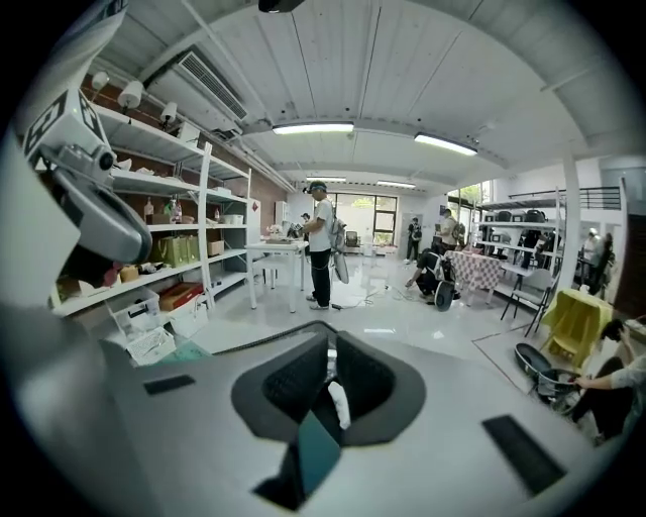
The surface at (398, 192) lies at roughly 4.80 m from the camera.
Of the surface at (429, 319) and the surface at (340, 296), the one sitting further away is the surface at (340, 296).
From the look of it, the surface at (436, 220) is 4.87 m from the camera.
In camera coordinates, the surface at (351, 166) has a depth of 3.93 m.
The Euclidean distance from the surface at (216, 189) to the surface at (429, 319) measures 3.20 m.
The vector from the surface at (436, 220) to the surface at (398, 192) has a length of 1.82 m.
